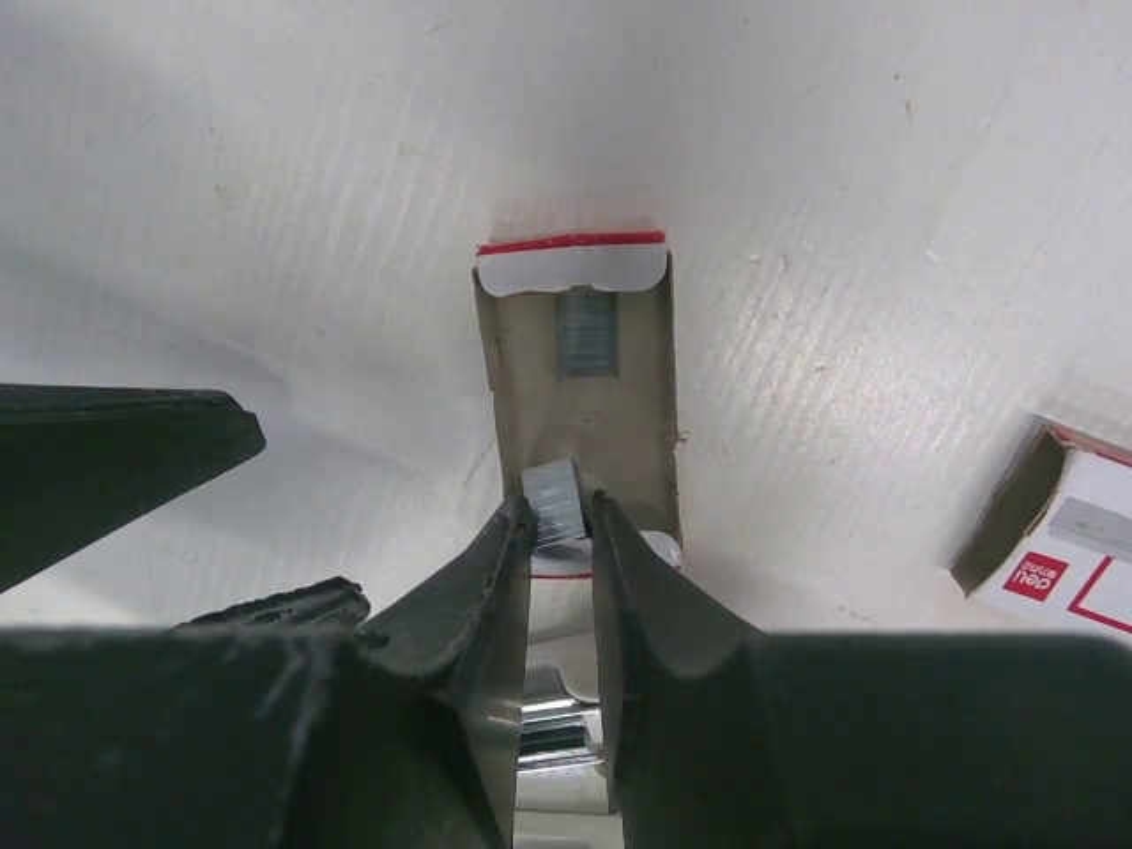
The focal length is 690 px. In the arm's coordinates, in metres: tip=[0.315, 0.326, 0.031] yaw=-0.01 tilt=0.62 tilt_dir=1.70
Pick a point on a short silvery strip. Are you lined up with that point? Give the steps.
Short silvery strip: pixel (556, 503)
Where the gripper would land, going straight down: (562, 510)
Error right in the picture ≈ -0.001 m
Error up in the picture ≈ 0.002 m
Picture right, in the arm's axes = (cos(yaw), sin(yaw)) = (cos(-0.01), sin(-0.01)) = (1.000, -0.010)
Picture up, in the arm's axes = (-sin(yaw), cos(yaw)) = (0.010, 1.000)
Move = error right · picture right + error up · picture up = -0.001 · (1.000, -0.010) + 0.002 · (0.010, 1.000) = (-0.001, 0.002) m
Target = tip + move = (0.315, 0.326) + (-0.001, 0.002) = (0.314, 0.328) m
Length of the move = √((-0.001)² + 0.002²) = 0.002 m
Lined up (within 0.02 m)? 0.002 < 0.02, so yes
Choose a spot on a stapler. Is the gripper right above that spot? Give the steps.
Stapler: pixel (563, 734)
Where the gripper would land, going straight down: (562, 510)
Error right in the picture ≈ 0.001 m
Error up in the picture ≈ -0.056 m
Picture right, in the arm's axes = (cos(yaw), sin(yaw)) = (cos(-0.01), sin(-0.01)) = (1.000, -0.010)
Picture up, in the arm's axes = (-sin(yaw), cos(yaw)) = (0.010, 1.000)
Move = error right · picture right + error up · picture up = 0.001 · (1.000, -0.010) + (-0.056) · (0.010, 1.000) = (0.000, -0.056) m
Target = tip + move = (0.315, 0.326) + (0.000, -0.056) = (0.315, 0.270) m
Length of the move = √(0.000² + (-0.056)²) = 0.056 m
Lined up (within 0.02 m)? 0.056 ≥ 0.02, so no
